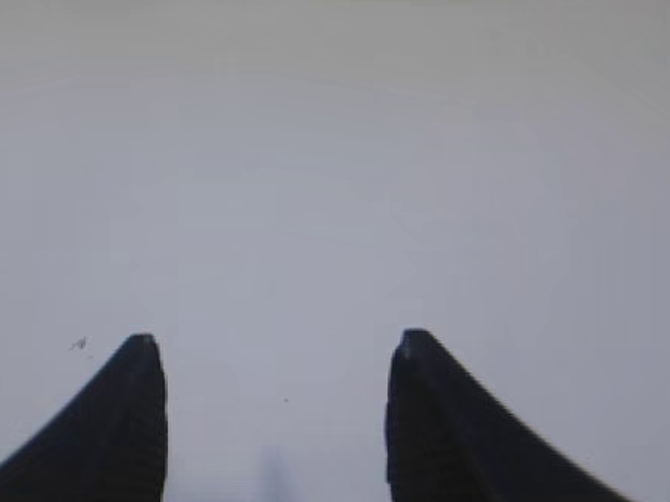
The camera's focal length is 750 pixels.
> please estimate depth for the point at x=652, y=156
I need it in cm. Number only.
45.5
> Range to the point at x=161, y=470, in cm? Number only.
11.4
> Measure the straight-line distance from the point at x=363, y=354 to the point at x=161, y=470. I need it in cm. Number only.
26.1
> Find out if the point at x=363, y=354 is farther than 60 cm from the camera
no
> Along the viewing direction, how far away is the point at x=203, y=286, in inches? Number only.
15.3
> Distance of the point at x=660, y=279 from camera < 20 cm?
no
